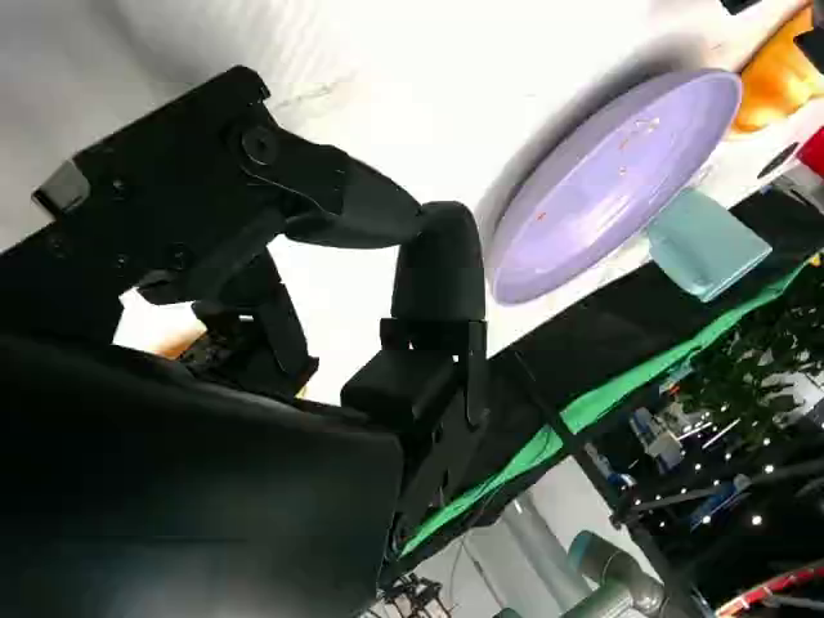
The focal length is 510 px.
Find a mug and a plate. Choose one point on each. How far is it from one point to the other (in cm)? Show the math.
Mug: pixel (706, 245), depth ≈ 47.3 cm
Plate: pixel (619, 179), depth ≈ 36.6 cm
Offset in the image plane ≈ 13.1 cm
Depth offset = 47.3 - 36.6 = 10.7 cm
Straight-line distance = √(offset in the image plane² + depth offset²) = √(13.1² + 10.7²) = 16.9 cm
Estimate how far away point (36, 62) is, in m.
0.113
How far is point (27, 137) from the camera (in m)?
0.125
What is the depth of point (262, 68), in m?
0.144
